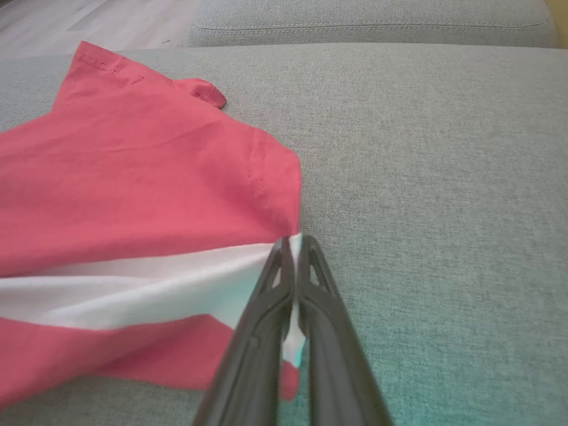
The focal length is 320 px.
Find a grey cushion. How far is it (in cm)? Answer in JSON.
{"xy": [275, 4], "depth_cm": 44.5}
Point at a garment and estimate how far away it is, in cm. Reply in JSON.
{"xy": [79, 237], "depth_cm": 12.9}
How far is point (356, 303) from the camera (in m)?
0.133
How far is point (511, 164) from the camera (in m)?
0.175
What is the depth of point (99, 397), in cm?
12.0
